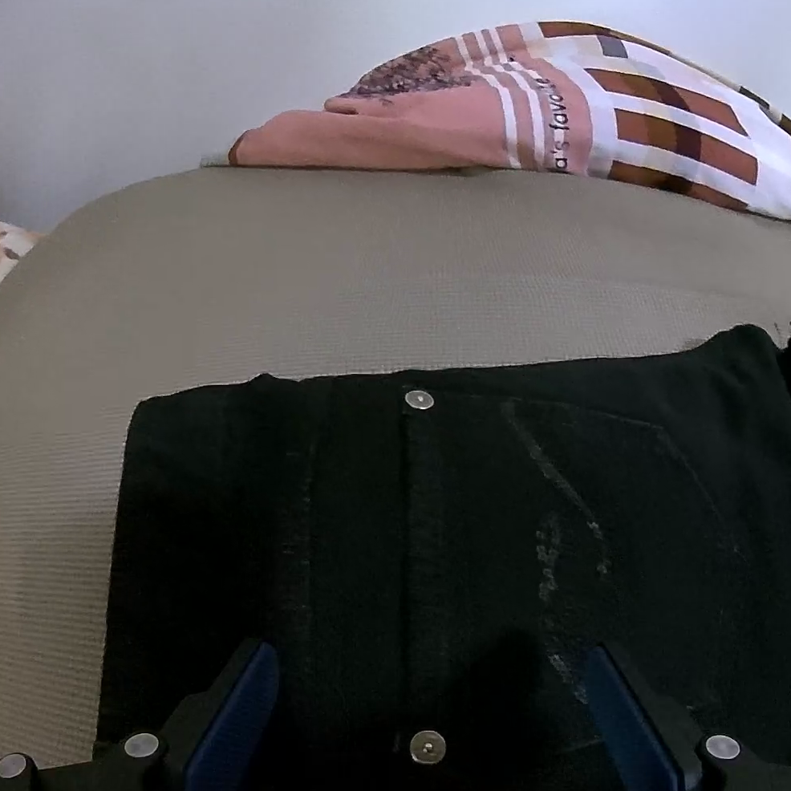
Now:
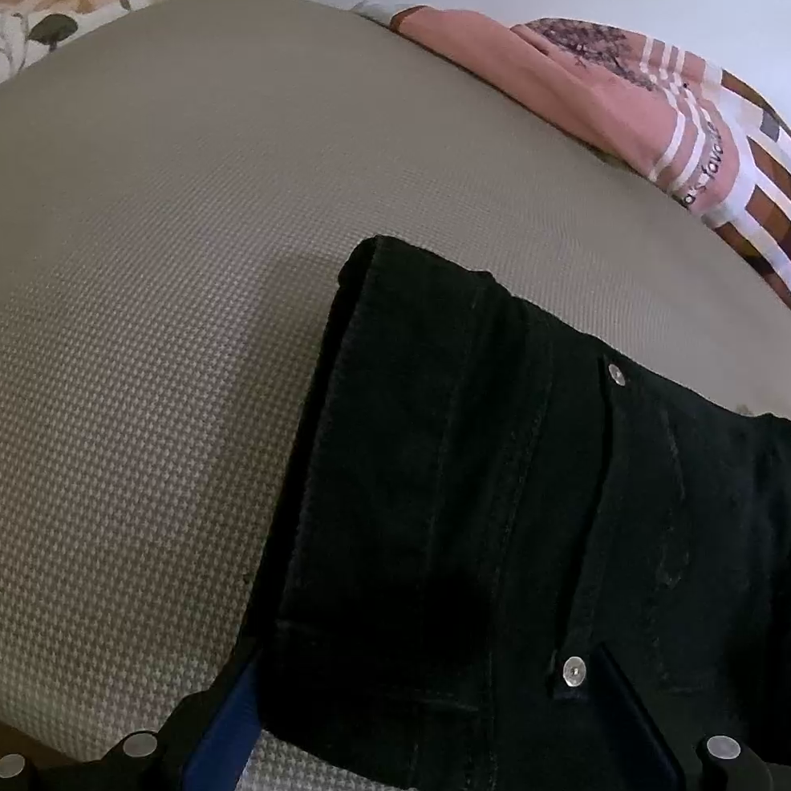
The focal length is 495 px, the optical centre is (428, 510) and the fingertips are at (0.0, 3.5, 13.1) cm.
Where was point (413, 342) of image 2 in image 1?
[170, 481]
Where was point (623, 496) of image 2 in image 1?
[453, 529]
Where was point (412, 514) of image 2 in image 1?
[203, 633]
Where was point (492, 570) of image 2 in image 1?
[298, 663]
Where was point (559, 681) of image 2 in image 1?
[410, 760]
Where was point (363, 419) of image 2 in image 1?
[141, 564]
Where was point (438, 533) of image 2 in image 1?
[233, 641]
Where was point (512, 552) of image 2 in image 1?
[324, 633]
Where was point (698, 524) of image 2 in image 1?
[611, 510]
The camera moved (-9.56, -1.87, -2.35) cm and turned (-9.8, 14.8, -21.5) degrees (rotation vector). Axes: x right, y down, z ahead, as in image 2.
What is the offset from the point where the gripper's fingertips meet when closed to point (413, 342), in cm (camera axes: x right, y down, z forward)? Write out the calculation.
Same point in image 1: (170, 481)
Lens distortion: large, but it has little effect on this depth
Corrected for the turn = (170, 481) rotated by (9.8, -14.8, 21.5) degrees = (18, 236)
Shift in x = 18 - 413 = -395 px
Pixels from centre = 18 - 428 = -410 px
Depth = (focal length * move right - pixels from centre * move ahead) / shift = (495 * (-9.56) - (-410) * (-2.35)) / (-395) = (-4732.2 - 963.5) / (-395) = -5695.7 / (-395) = 14.4 cm
Right of the camera ≈ -0.4 cm
Down from the camera ≈ -5.1 cm
From the fingertips = (right, down, depth) - fingertips = (-0.4, -5.1, 14.4) - (0.0, 3.5, 13.1) = (-0.4, -8.6, 1.3) cm
If I closed now, would that point be between the fingertips? no
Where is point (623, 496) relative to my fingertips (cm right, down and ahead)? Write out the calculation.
Same point in image 1: (453, 529)
Lens distortion: small
Corrected for the turn = (453, 529) rotated by (9.8, -14.8, 21.5) degrees = (333, 429)
Shift in x = 333 - 623 = -290 px
Pixels from centre = 333 - 428 = -95 px
Depth = (focal length * move right - pixels from centre * move ahead) / shift = (495 * (-9.56) - (-95) * (-2.35)) / (-290) = (-4732.2 - 223.25) / (-290) = -4955.45 / (-290) = 17.1 cm
Right of the camera ≈ 7.2 cm
Down from the camera ≈ -0.5 cm
From the fingertips = (right, down, depth) - fingertips = (7.2, -0.5, 17.1) - (0.0, 3.5, 13.1) = (7.2, -4.0, 4.0) cm
If I closed now, would that point be between the fingertips? no
